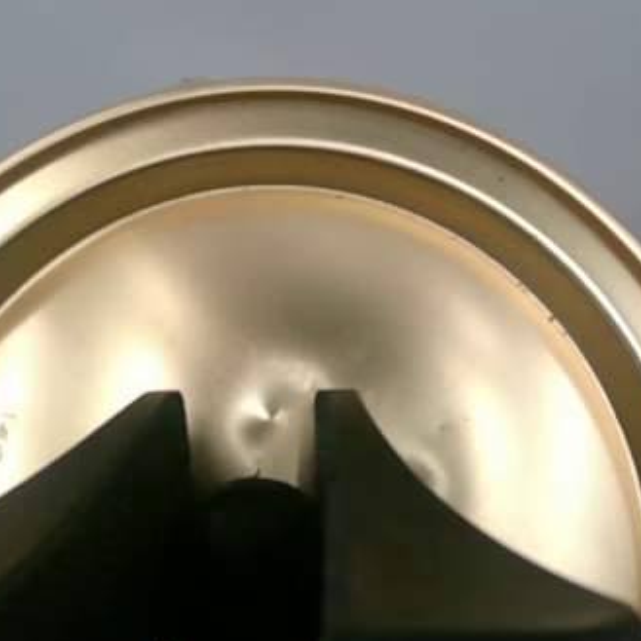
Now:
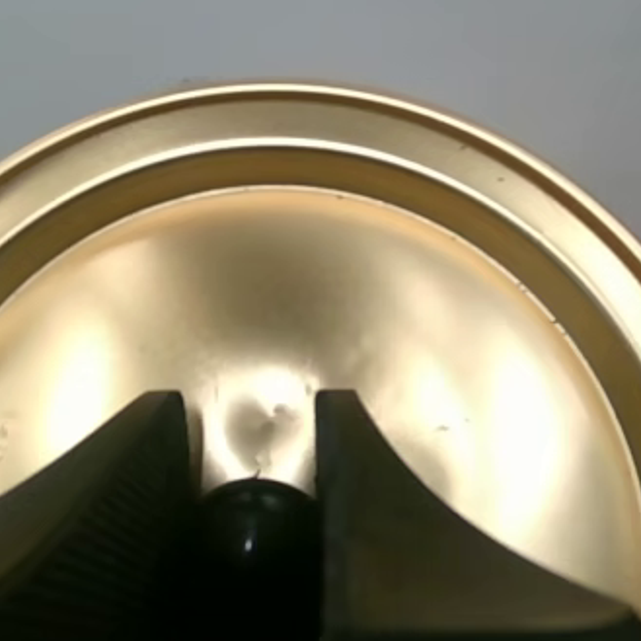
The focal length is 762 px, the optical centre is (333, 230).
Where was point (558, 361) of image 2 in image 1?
moved
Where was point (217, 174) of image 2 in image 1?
moved
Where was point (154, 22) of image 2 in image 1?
out of view
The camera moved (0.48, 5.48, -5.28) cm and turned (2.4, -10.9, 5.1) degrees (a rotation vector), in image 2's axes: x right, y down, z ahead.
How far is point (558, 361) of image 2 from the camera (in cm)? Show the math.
Same point in image 1: it moved, so can't triangulate
Estimated depth ~ 14.0 cm
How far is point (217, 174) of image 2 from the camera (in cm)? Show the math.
Same point in image 1: it moved, so can't triangulate
Estimated depth ~ 15.2 cm
